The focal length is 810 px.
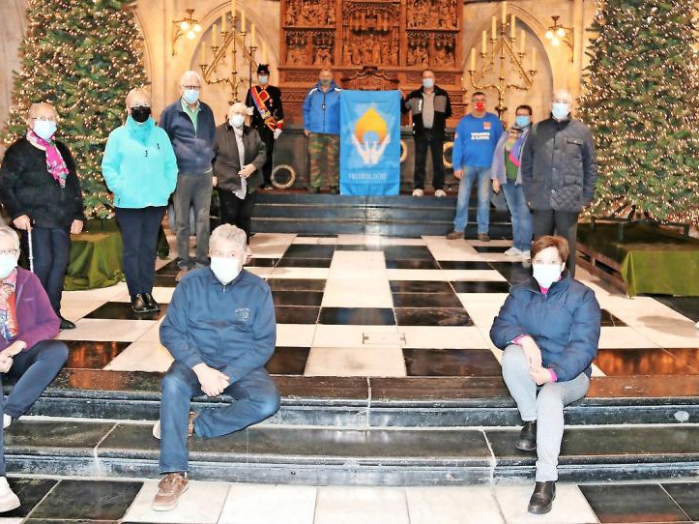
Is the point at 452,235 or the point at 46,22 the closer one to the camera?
the point at 46,22

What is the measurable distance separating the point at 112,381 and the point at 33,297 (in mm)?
689

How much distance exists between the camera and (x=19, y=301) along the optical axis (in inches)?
154

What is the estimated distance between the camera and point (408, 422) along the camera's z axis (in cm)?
416

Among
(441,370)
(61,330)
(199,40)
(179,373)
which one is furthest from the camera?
(199,40)

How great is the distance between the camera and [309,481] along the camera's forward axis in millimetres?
3790

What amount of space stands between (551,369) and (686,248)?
12.5 ft

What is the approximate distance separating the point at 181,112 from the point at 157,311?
178 cm

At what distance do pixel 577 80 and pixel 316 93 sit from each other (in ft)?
19.9

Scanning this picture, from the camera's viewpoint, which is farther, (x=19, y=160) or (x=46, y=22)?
(x=46, y=22)

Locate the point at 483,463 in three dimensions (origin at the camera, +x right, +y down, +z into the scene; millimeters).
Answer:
(636, 954, 3797)

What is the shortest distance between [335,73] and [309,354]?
11753mm

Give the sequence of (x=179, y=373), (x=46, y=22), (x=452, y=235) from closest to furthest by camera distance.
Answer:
1. (x=179, y=373)
2. (x=46, y=22)
3. (x=452, y=235)

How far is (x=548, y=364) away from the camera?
382cm

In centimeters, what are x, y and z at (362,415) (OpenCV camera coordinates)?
(7, 79, 416)

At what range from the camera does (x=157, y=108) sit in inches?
626

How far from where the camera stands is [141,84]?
7614mm

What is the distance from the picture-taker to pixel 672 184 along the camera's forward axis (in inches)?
284

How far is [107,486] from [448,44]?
13804 millimetres

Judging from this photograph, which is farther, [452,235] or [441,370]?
[452,235]

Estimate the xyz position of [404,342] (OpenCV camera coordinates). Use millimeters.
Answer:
(367, 536, 5344)

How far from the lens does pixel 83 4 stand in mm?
7191

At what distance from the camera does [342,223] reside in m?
11.1
